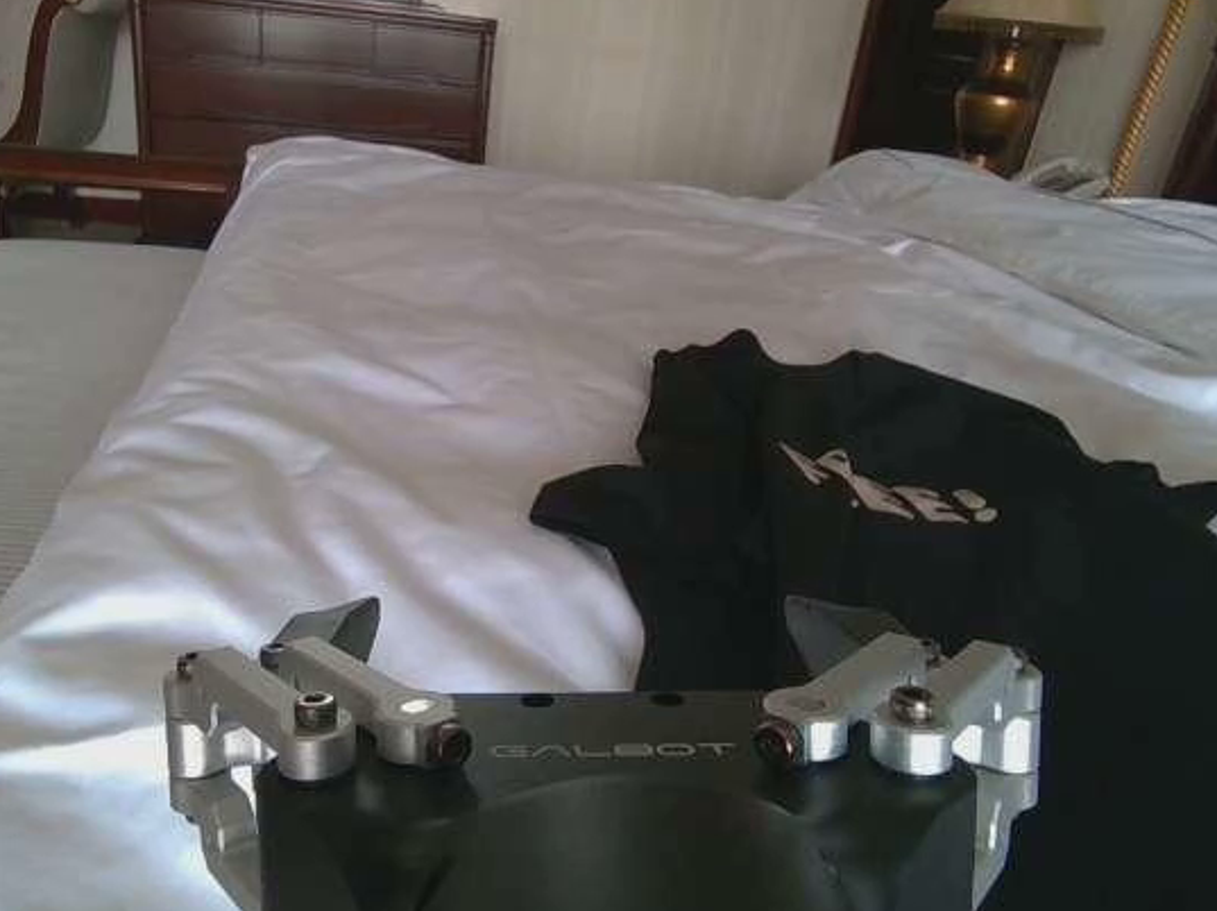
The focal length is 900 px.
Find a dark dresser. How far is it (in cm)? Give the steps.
Position in the image: (243, 69)
Endpoints: (137, 65), (487, 92)
Size in pixels = √((487 − 137)² + (92 − 65)²) = 351 px
Real size ≈ 113.4 cm
Distance = focal length × real size ÷ size in pixels = 900 × 113.4 ÷ 351 = 290.8 cm
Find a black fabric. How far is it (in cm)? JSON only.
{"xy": [866, 479], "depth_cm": 60.4}
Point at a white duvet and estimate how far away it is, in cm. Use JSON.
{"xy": [413, 336], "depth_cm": 75.0}
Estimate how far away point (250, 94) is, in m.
2.934
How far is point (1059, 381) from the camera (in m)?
0.880
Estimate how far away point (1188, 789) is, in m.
0.372
